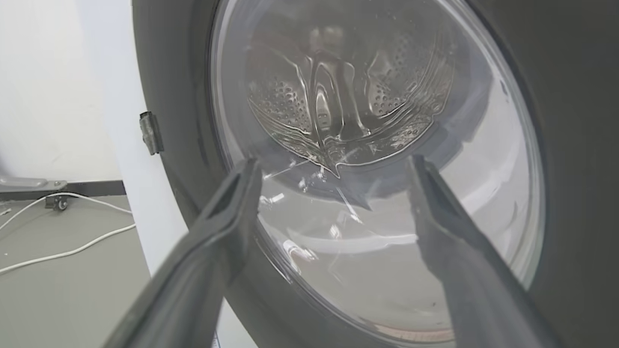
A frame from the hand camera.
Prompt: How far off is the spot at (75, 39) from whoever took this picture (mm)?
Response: Close to 929 mm.

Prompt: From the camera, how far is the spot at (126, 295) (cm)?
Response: Depth: 82.0 cm.

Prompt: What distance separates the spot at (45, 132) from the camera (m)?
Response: Approximately 1.068 m.

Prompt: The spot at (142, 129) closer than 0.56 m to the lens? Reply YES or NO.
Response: YES

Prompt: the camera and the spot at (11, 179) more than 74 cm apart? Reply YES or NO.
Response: YES

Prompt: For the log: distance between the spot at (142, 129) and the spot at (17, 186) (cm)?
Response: I'd say 96.7 cm.

